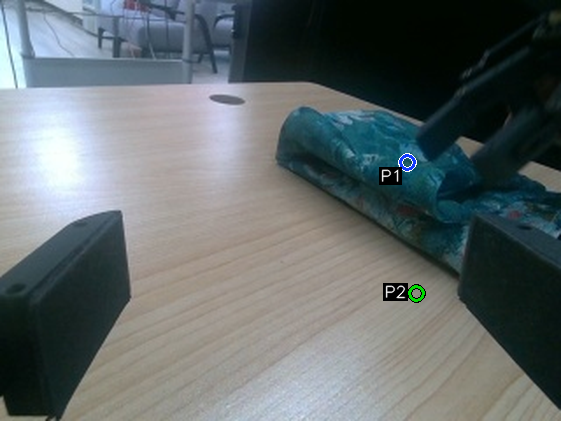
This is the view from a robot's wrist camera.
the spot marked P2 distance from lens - 8.4 inches
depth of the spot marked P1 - 9.9 inches
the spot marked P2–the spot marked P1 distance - 3.4 inches
